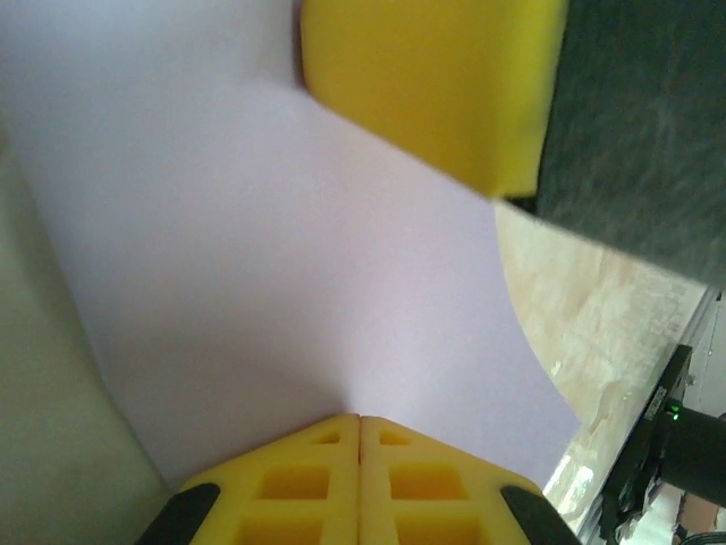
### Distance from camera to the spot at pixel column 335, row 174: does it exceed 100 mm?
No

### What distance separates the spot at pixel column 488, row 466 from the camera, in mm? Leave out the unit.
70

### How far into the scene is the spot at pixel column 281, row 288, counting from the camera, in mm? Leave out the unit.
76

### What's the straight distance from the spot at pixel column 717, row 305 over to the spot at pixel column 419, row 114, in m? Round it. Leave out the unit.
0.67

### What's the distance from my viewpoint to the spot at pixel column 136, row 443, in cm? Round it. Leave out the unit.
6

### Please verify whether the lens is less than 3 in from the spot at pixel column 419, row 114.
Yes

